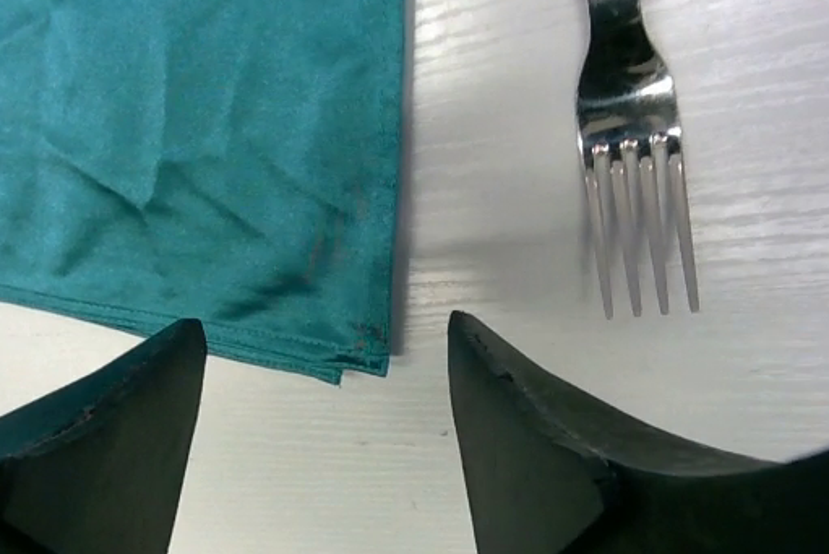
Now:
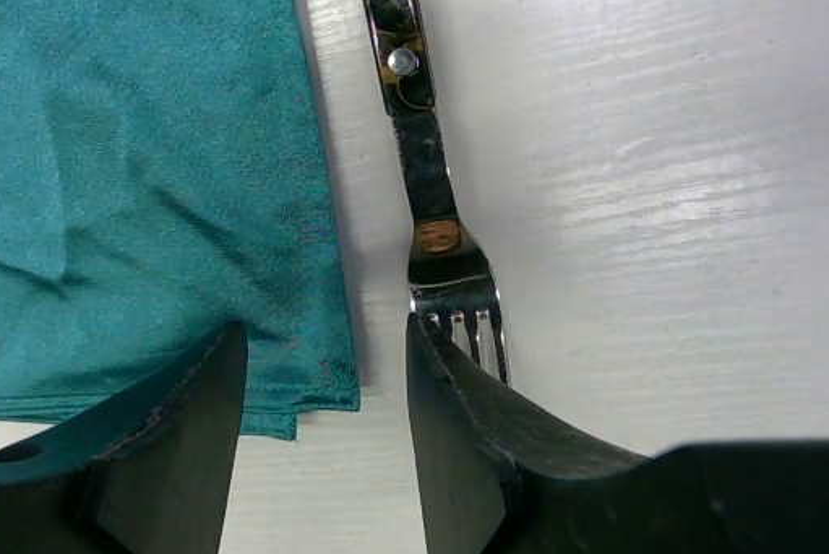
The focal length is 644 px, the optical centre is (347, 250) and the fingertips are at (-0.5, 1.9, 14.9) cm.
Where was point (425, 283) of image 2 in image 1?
[598, 98]
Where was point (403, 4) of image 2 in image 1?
out of view
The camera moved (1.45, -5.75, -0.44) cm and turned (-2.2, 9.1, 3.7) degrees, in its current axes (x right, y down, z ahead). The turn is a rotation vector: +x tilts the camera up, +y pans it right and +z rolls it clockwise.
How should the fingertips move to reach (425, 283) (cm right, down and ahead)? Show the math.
Same point in image 1: (598, 98)
Lens distortion: small
Without the rotation = (598, 98) rotated by (2.2, -9.1, -3.7) degrees = (478, 67)
Shift in y = 67 - 283 = -216 px
Pixels from centre = 67 - 250 = -183 px
Depth = (focal length × move down - pixels from centre × move ahead) / shift = (644 × (-5.75) - (-183) × (-0.44)) / (-216) = (-3703 - 80.52) / (-216) = -3783.52 / (-216) = 17.5 cm
Right of the camera = (x - centre x) × depth / focal length = (425 - 347) × 17.5 / 644 = 2.1 cm
Down from the camera = (y - centre y) × depth / focal length = (283 - 250) × 17.5 / 644 = 0.9 cm
Offset = (right, down, depth) - fingertips = (2.1, 0.9, 17.5) - (-0.5, 1.9, 14.9) = (2.6, -1.0, 2.6) cm
Is that point where the fingertips would close? no
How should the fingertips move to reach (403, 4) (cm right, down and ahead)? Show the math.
Same point in image 1: out of view, so can't triangulate
Estimated depth ≈ 14.7 cm
Right of the camera = (x - centre x) × depth / focal length = (403 - 347) × 14.7 / 644 = 1.3 cm
Down from the camera = (y - centre y) × depth / focal length = (4 - 250) × 14.7 / 644 = -5.6 cm
Offset = (right, down, depth) - fingertips = (1.3, -5.6, 14.7) - (-0.5, 1.9, 14.9) = (1.8, -7.5, -0.2) cm
Is that point where the fingertips would close? no
